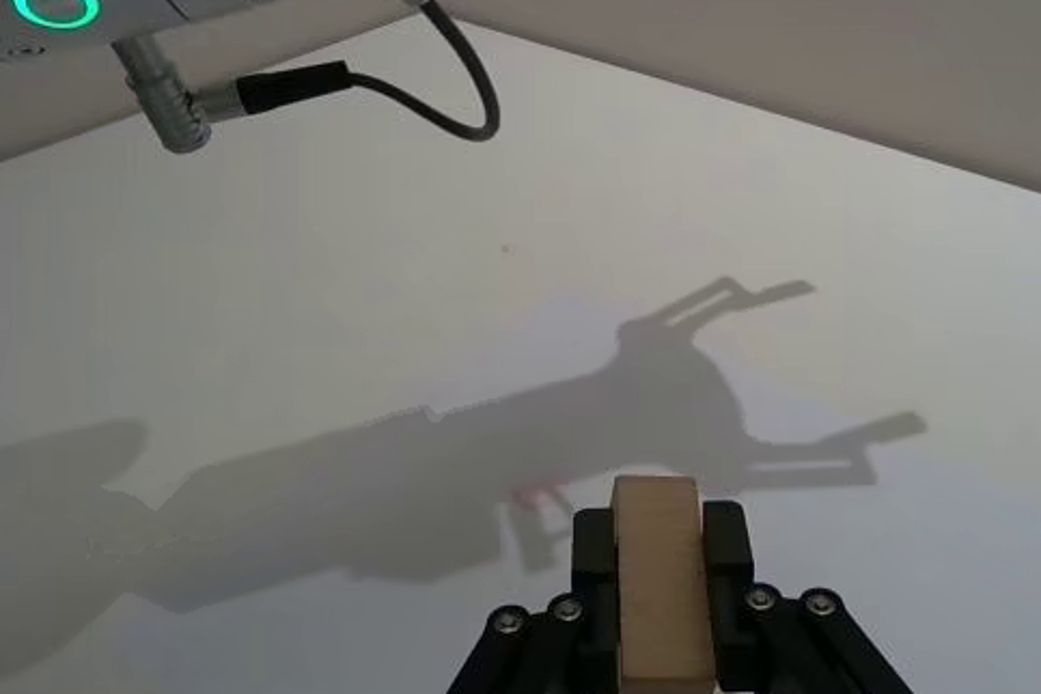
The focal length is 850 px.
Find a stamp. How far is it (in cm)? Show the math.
Pixel: (660, 623)
Opposite edges: (619, 591), (705, 587)
Size in the image = √((705 − 619)² + (591 − 587)²) = 86 px
Physical size ≈ 1.6 cm
Distance from the camera = focal length × physical size ÷ size in the image = 850 × 1.6 ÷ 86 = 15.8 cm
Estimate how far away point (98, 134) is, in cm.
59.4
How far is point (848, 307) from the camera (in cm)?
36.3
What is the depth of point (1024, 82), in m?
0.403
